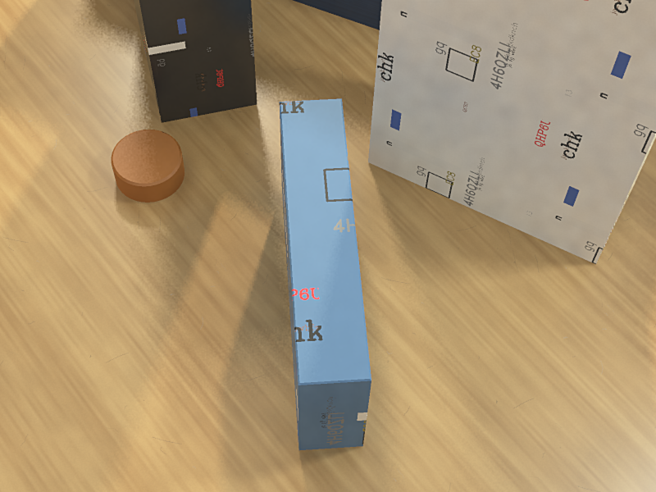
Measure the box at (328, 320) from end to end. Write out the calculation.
Actual size ~ 19.2 cm
Opposite edges: (314, 100), (337, 447)
Apparent size = sqrt((337 - 314)**2 + (447 - 100)**2) = 348 px
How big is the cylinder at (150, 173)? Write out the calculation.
Actual size ~ 4.7 cm
Opposite edges: (139, 130), (157, 201)
Apparent size = sqrt((157 - 139)**2 + (201 - 130)**2) = 73 px
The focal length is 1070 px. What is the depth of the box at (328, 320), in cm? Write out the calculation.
Distance = focal length * actual size / apparent size = 1070 * 19.2 / 348 = 59.0 cm
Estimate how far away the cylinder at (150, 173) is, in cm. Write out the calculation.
Distance = focal length * actual size / apparent size = 1070 * 4.7 / 73 = 68.9 cm
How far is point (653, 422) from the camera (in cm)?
59.9
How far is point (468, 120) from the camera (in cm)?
60.6
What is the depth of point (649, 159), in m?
0.695
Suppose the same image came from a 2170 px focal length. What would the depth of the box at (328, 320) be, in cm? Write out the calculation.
Distance = focal length * actual size / apparent size = 2170 * 19.2 / 348 = 119.7 cm
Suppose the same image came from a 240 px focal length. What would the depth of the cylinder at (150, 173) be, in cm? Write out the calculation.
Distance = focal length * actual size / apparent size = 240 * 4.7 / 73 = 15.5 cm
